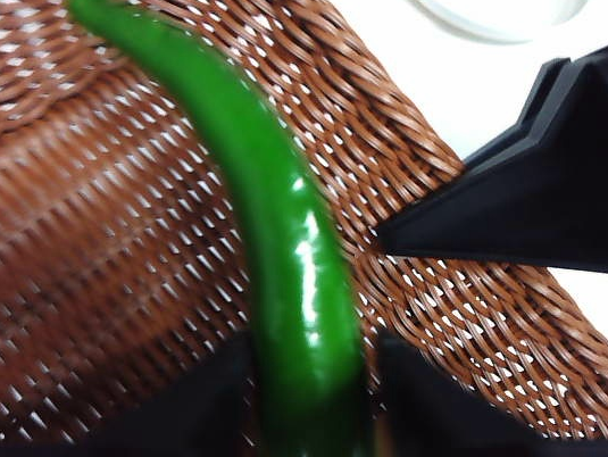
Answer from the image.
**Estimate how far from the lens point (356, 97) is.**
around 21.3 centimetres

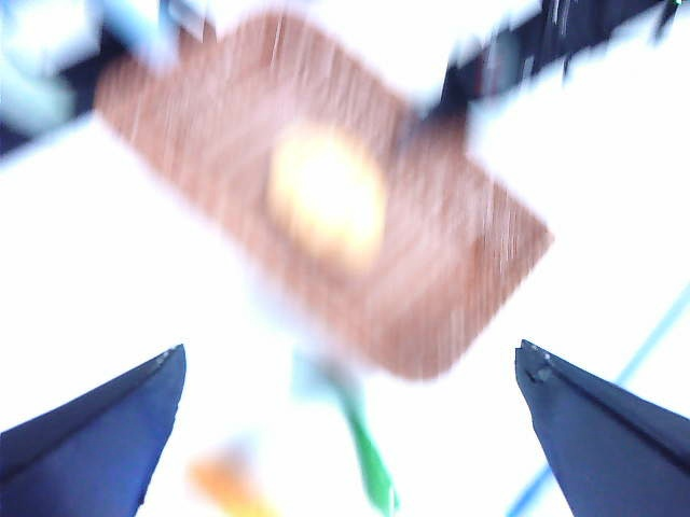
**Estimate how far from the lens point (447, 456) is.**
around 42.1 centimetres

